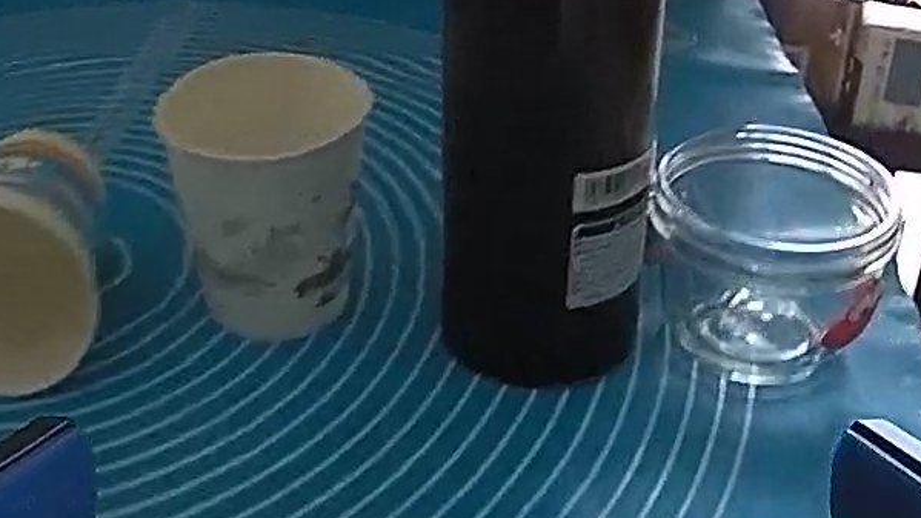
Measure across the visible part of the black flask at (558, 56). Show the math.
Real span ≈ 6.2 cm
Endpoints: (442, 54), (660, 58)
Span in the image = sqrt((660 - 442)^2 + (58 - 54)^2) = 218 px
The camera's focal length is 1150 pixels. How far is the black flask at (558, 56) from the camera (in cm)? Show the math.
Distance from the camera = focal length * real span / span in the image = 1150 * 6.2 / 218 = 32.7 cm
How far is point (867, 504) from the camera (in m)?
0.120
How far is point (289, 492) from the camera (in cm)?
31.9
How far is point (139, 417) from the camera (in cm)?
34.2
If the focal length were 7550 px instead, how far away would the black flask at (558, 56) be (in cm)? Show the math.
Distance from the camera = focal length * real span / span in the image = 7550 * 6.2 / 218 = 214.7 cm
